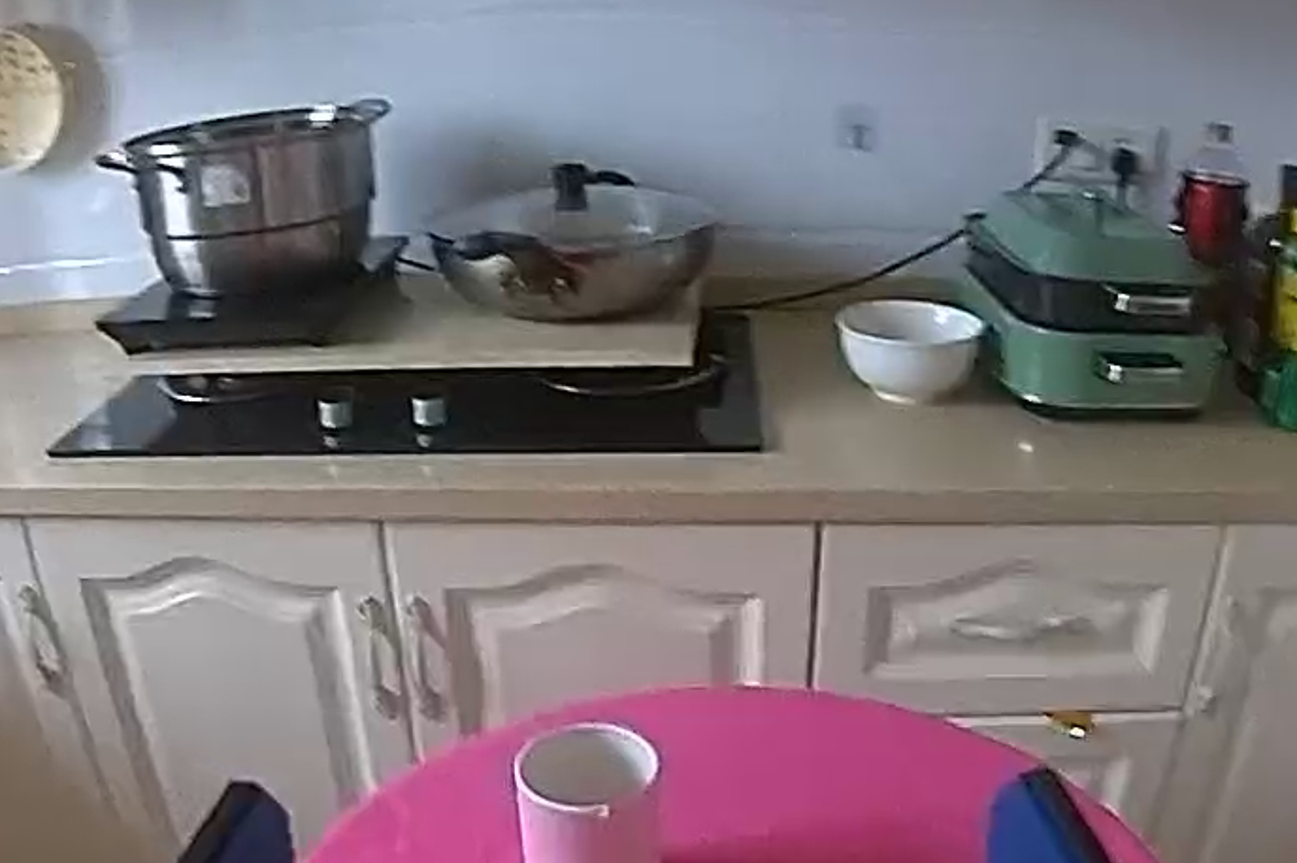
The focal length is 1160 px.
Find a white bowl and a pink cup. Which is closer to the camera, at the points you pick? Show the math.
White bowl: pixel (909, 349), depth ≈ 114.1 cm
Pink cup: pixel (589, 835), depth ≈ 61.0 cm
Compare the depths: 61.0 < 114.1
Closer to the camera: pink cup
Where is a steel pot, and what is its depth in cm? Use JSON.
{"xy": [257, 206], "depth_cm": 115.2}
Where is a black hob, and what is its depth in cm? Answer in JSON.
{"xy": [419, 411], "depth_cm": 113.4}
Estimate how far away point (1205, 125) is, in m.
1.385
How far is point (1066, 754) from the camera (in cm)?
113.7
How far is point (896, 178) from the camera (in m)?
1.455
